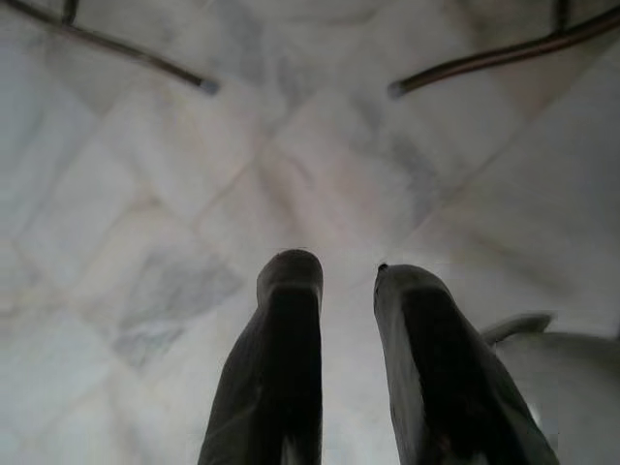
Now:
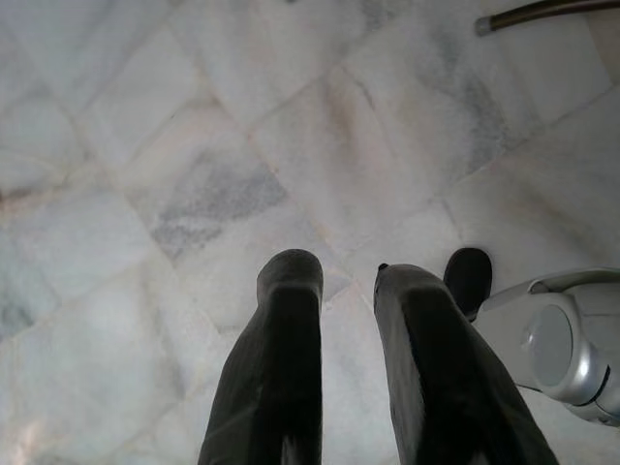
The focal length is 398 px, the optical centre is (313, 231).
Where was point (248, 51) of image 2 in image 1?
[180, 148]
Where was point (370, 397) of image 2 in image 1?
out of view
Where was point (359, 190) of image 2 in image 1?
hidden
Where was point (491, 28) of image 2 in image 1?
[405, 90]
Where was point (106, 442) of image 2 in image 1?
out of view
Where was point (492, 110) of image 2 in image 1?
[423, 165]
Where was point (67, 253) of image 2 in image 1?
[25, 383]
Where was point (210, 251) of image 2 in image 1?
[175, 353]
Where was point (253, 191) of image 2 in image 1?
[208, 284]
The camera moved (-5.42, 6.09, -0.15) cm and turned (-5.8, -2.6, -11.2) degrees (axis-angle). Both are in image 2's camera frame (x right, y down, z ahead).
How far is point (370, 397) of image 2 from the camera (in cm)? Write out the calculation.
In image 1: out of view, so can't triangulate
Depth: about 68.2 cm
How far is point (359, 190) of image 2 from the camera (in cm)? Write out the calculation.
In image 1: hidden, so can't triangulate
Depth: about 68.4 cm
